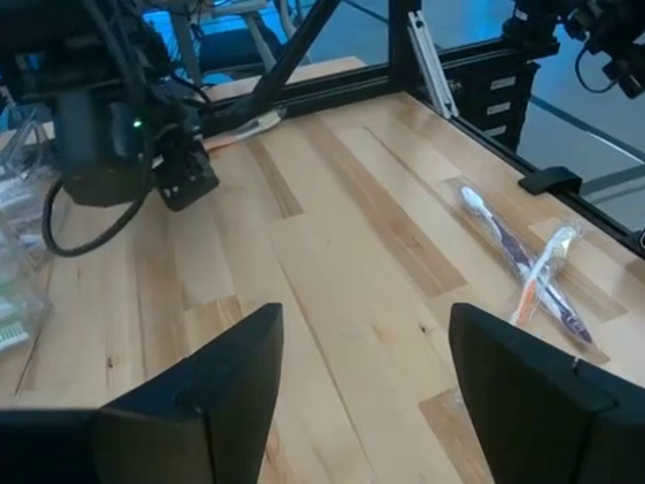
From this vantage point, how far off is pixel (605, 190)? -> 69.9 inches
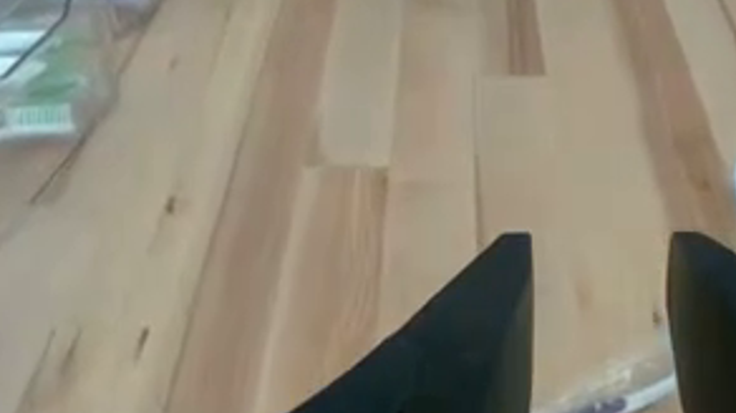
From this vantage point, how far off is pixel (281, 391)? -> 13.3 inches
